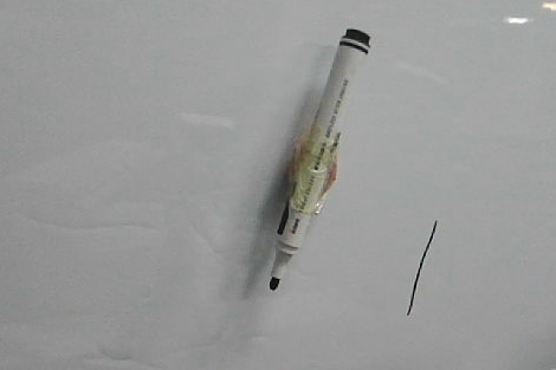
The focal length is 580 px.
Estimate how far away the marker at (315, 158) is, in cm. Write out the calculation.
Physical size ≈ 12.5 cm
Opposite edges: (289, 261), (350, 28)
Size in the image = sqrt((350 - 289)^2 + (261 - 28)^2) = 241 px
Distance = focal length * physical size / size in the image = 580 * 12.5 / 241 = 30.1 cm
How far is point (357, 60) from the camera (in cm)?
29.1
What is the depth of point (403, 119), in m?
0.340
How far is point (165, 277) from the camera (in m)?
0.290
